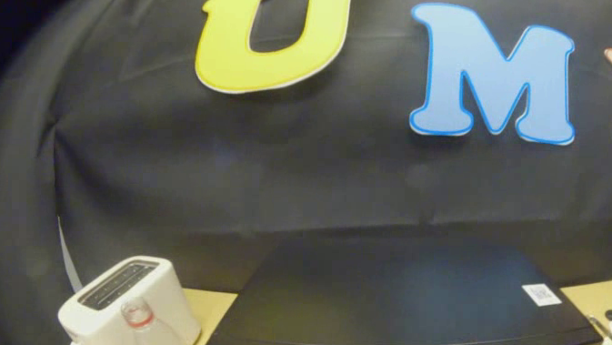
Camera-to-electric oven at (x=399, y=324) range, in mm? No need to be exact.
Approximately 196 millimetres.
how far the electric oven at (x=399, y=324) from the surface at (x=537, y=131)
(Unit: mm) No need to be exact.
473 millimetres
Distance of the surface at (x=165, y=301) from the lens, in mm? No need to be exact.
Estimated at 399 millimetres.
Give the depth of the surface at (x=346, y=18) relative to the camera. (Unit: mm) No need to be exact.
It's roughly 454 millimetres from the lens.
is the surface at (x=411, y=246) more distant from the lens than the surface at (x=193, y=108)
no
